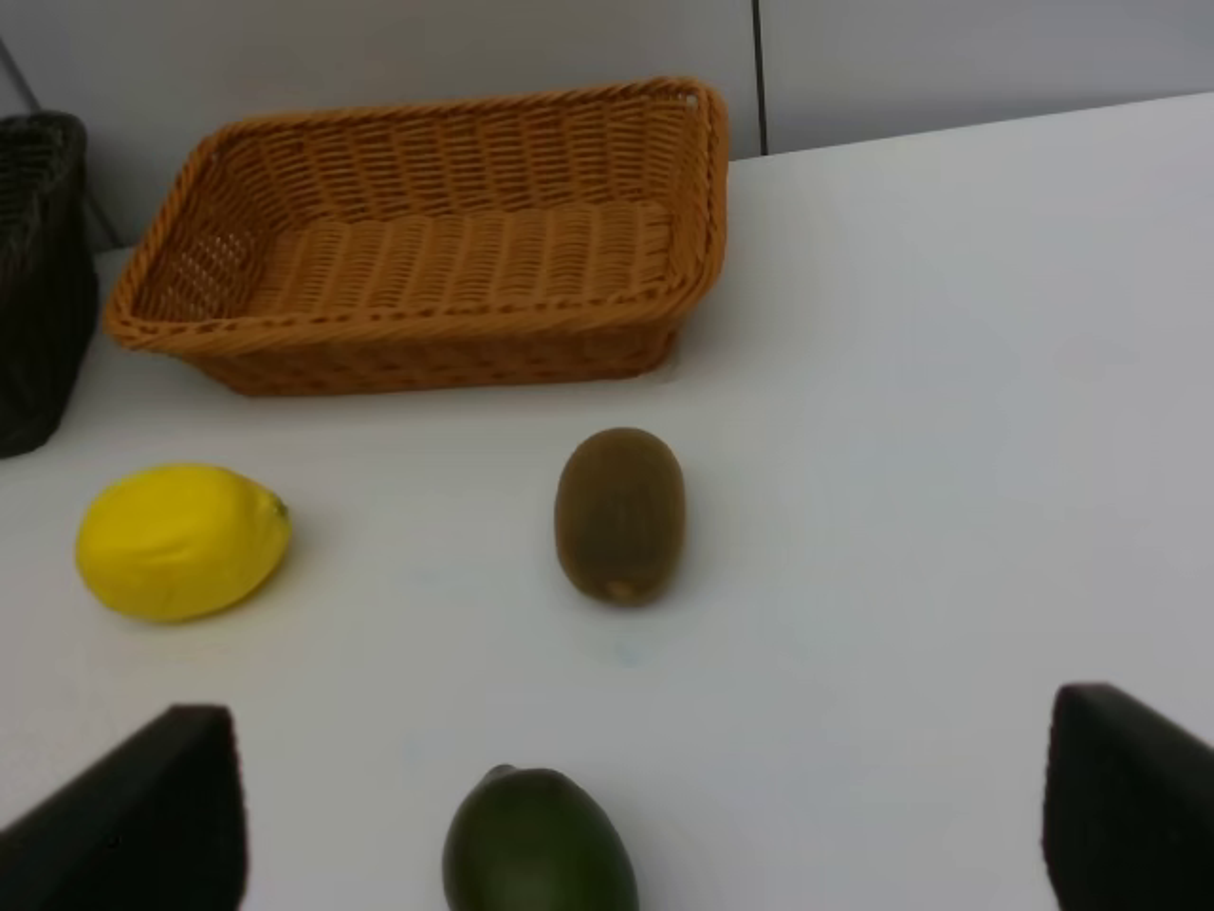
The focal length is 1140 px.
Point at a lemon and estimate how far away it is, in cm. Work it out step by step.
Position in the image: (175, 541)
Endpoints: (183, 465), (183, 619)
Apparent size = 619 - 465 = 154 px
Physical size ≈ 6.3 cm
Distance = focal length * physical size / apparent size = 1140 * 6.3 / 154 = 46.6 cm
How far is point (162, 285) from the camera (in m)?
0.573
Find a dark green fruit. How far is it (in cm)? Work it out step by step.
Position in the image: (533, 845)
Endpoints: (446, 838), (619, 838)
Apparent size = 619 - 446 = 173 px
Physical size ≈ 5.4 cm
Distance = focal length * physical size / apparent size = 1140 * 5.4 / 173 = 35.6 cm
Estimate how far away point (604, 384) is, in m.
0.552
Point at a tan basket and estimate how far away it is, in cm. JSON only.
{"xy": [528, 238], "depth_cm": 64.4}
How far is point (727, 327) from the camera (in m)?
0.566
